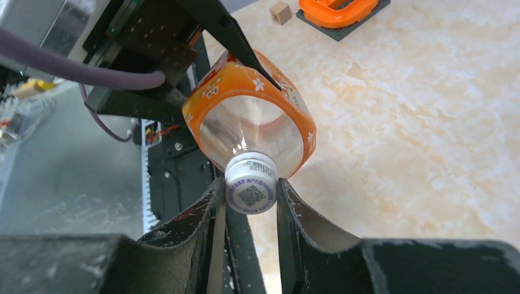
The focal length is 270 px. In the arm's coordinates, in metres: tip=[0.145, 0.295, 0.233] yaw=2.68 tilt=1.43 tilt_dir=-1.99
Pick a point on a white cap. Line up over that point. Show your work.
White cap: pixel (251, 169)
Where the gripper would land: (253, 185)
Offset right in the picture ~ 0.003 m
Offset up in the picture ~ 0.003 m
Picture right, in the arm's axes = (cos(yaw), sin(yaw)) = (cos(2.68), sin(2.68)) = (-0.895, 0.445)
Picture up, in the arm's axes = (-sin(yaw), cos(yaw)) = (-0.445, -0.895)
Move = offset right * picture right + offset up * picture up = 0.003 * (-0.895, 0.445) + 0.003 * (-0.445, -0.895) = (-0.004, -0.001) m
New position = tip + move = (0.145, 0.295) + (-0.004, -0.001) = (0.141, 0.294) m
Length of the move = sqrt((-0.004)**2 + (-0.001)**2) = 0.004 m
Lined up to begin with (within 0.02 m)? 0.004 < 0.02, so yes
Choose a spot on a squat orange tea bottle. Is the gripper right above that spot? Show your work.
Squat orange tea bottle: pixel (249, 122)
Where the gripper would land: (253, 185)
Offset right in the picture ~ -0.003 m
Offset up in the picture ~ 0.043 m
Picture right, in the arm's axes = (cos(yaw), sin(yaw)) = (cos(2.68), sin(2.68)) = (-0.895, 0.445)
Picture up, in the arm's axes = (-sin(yaw), cos(yaw)) = (-0.445, -0.895)
Move = offset right * picture right + offset up * picture up = -0.003 * (-0.895, 0.445) + 0.043 * (-0.445, -0.895) = (-0.016, -0.040) m
New position = tip + move = (0.145, 0.295) + (-0.016, -0.040) = (0.129, 0.255) m
Length of the move = sqrt((-0.016)**2 + (-0.040)**2) = 0.043 m
Lined up (within 0.02 m)? 0.043 >= 0.02, so no
